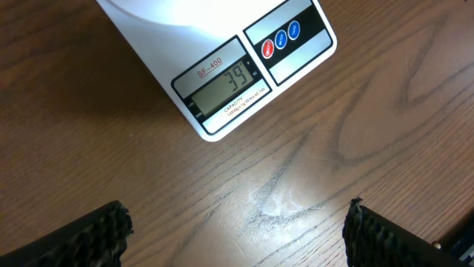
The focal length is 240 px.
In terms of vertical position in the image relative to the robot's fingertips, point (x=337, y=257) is further down.
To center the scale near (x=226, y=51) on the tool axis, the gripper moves 0 inches to the left and 2 inches up.
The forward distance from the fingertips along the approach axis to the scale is 5 inches.
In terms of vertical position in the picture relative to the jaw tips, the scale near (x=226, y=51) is further up.
